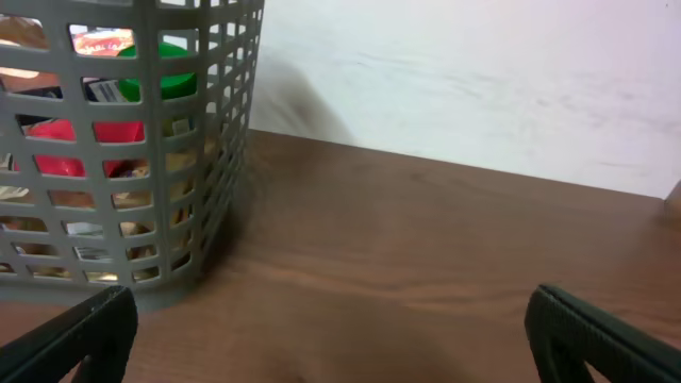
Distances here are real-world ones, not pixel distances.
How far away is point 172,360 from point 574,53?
645 mm

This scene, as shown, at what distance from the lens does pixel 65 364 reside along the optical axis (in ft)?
0.22

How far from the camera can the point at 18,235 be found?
21.4 cm

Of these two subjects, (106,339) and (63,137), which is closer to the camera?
(106,339)

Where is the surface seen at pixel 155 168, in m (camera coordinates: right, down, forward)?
(-0.105, -0.012, 0.198)

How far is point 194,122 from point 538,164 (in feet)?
1.99

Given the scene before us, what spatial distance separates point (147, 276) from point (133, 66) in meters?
0.16

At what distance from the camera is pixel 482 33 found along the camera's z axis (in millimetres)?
521

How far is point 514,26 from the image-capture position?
0.51 metres

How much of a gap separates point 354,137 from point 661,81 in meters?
0.48

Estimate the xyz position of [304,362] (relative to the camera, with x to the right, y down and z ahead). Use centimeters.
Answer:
(-2.5, 13.2, 26.3)

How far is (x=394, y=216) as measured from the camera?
45.4 cm

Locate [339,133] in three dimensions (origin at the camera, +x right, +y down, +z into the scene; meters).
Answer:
(0.005, -0.103, 0.629)

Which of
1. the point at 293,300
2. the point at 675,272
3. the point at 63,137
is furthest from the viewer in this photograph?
the point at 675,272

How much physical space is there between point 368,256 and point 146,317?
0.22 m

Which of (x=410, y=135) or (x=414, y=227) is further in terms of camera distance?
(x=410, y=135)

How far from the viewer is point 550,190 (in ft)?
1.92

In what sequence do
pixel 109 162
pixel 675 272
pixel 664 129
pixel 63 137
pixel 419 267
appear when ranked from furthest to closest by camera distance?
pixel 664 129, pixel 675 272, pixel 419 267, pixel 109 162, pixel 63 137

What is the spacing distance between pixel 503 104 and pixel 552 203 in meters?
0.18

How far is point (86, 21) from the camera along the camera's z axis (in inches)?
5.67

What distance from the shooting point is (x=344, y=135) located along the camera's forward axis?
630 mm

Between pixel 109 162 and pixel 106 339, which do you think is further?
pixel 109 162

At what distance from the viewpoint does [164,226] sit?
0.23 m
